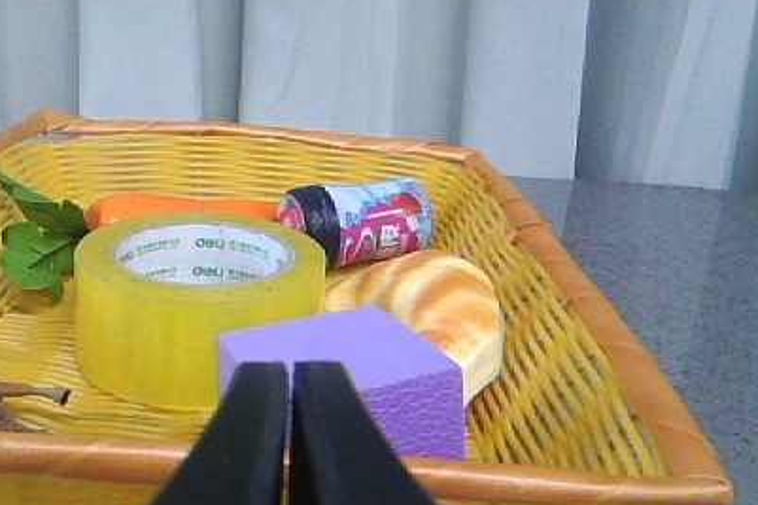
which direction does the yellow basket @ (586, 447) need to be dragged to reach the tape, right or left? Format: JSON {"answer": "left"}
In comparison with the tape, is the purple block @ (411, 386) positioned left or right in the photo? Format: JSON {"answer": "right"}
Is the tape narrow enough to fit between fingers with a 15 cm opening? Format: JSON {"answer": true}
